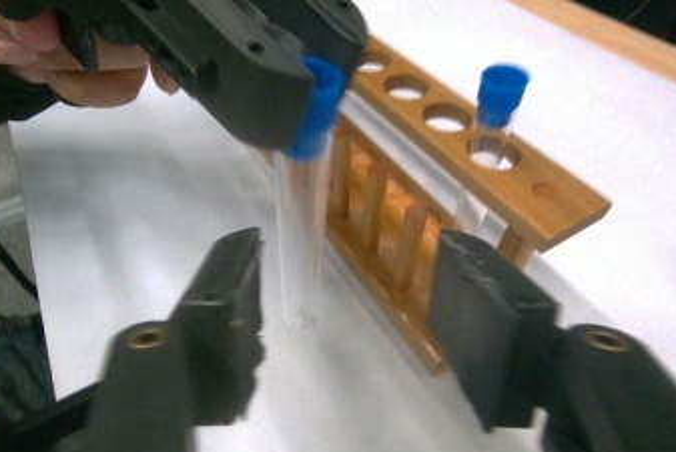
<question>If the arm drove the camera straight at either of the blue-capped tube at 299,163 or the blue cap at 504,83 at the same speed, which would leave less time to stop before impact?</question>
<answer>the blue-capped tube</answer>
<question>To crop this photo so the blue cap at 504,83 stays in but the blue-capped tube is cut off, which side should I trim from, right or left?</question>
<answer>left</answer>
<question>If someone who confuses left with right were asked to point at the object on the right here, which would they point at, the blue cap at 504,83 or the blue-capped tube?</question>
<answer>the blue-capped tube</answer>
<question>A scan reads the image's pixels row by row starting from the bottom. Which does it reach first, the blue cap at 504,83 or the blue-capped tube?</question>
<answer>the blue-capped tube</answer>
